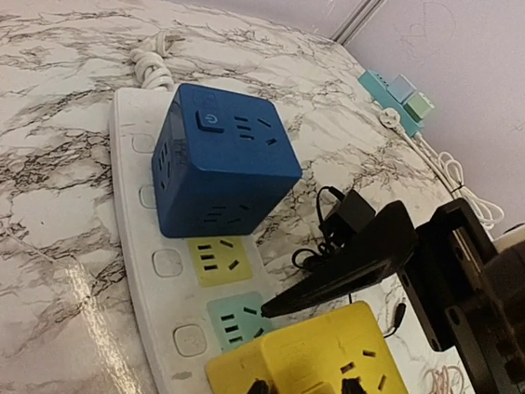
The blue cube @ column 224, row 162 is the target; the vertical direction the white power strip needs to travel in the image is up.
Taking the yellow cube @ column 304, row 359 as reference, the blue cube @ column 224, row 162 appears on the left side in the photo.
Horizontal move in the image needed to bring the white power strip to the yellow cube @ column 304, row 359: right.
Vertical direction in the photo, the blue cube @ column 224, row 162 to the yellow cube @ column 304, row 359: down.
